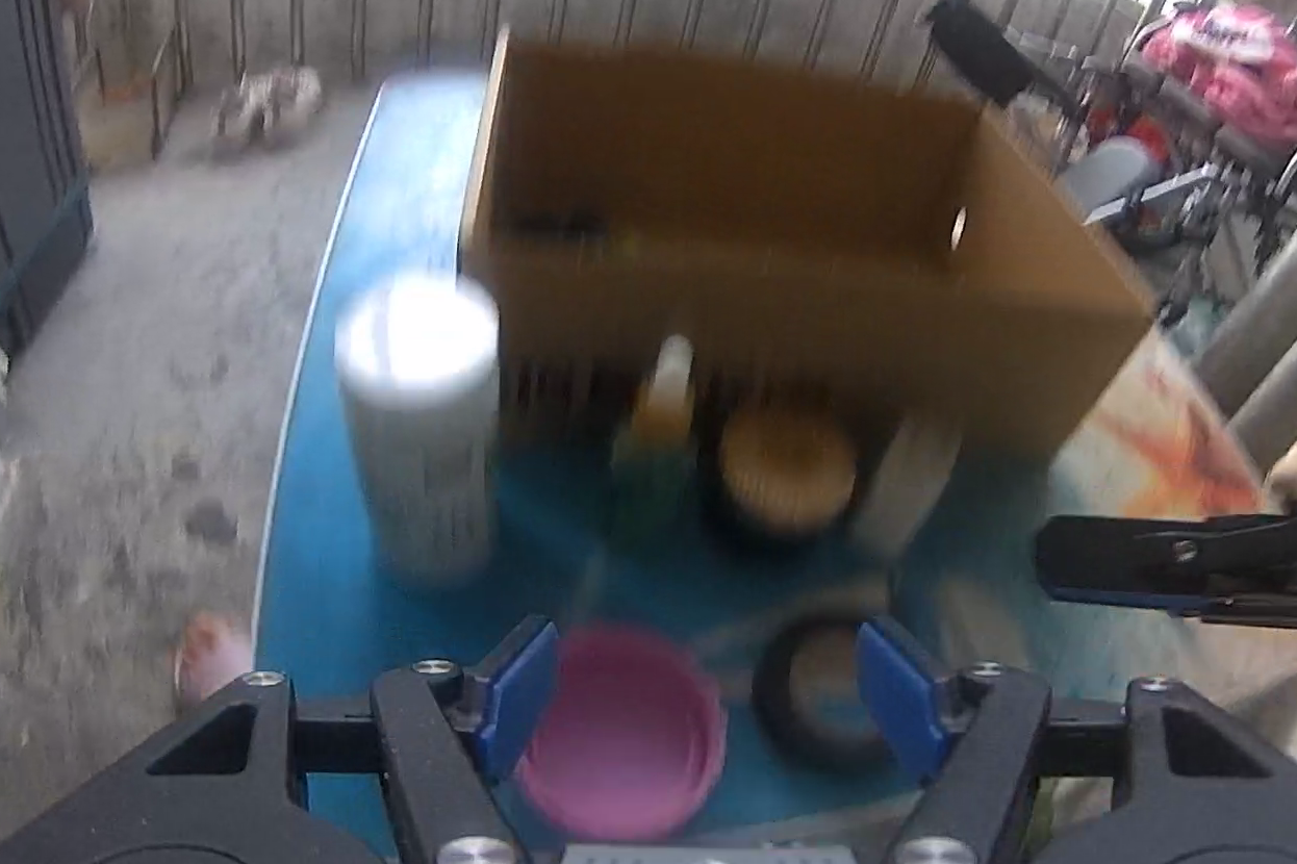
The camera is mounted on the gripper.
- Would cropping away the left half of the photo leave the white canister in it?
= no
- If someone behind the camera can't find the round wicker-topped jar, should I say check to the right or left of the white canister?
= right
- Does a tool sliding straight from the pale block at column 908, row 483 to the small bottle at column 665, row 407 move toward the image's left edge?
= yes
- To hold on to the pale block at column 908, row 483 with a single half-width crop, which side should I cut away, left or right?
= left
